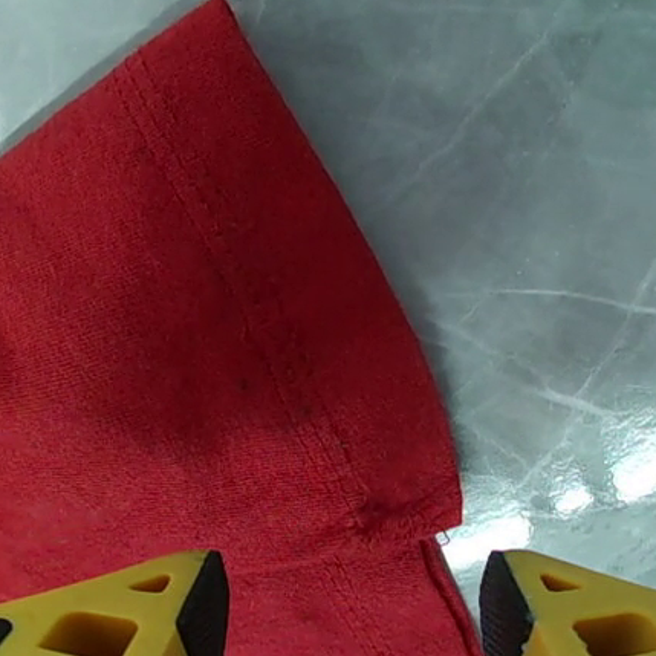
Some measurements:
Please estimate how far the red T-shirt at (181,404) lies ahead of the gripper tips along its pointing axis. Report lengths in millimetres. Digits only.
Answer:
38
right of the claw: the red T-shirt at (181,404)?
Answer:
no
